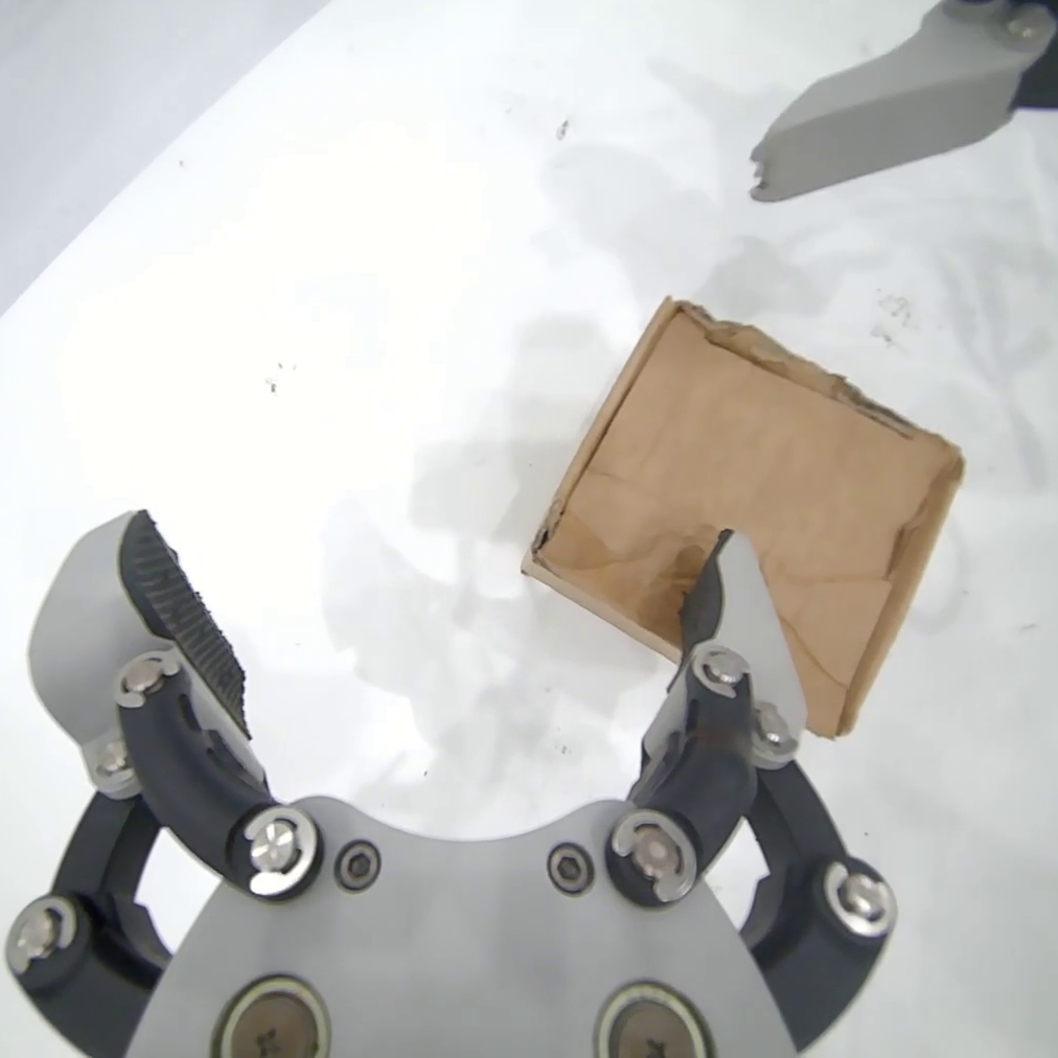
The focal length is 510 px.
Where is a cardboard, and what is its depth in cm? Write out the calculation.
Position in the image: (717, 431)
Edge pixels: (589, 431), (913, 595)
Apparent size = √((913 - 589)² + (595 - 431)²) = 363 px
Physical size ≈ 8.7 cm
Distance from the camera = focal length · physical size / apparent size = 510 · 8.7 / 363 = 12.2 cm
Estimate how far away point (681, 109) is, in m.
0.221
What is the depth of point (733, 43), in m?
0.224
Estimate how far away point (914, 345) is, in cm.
20.0
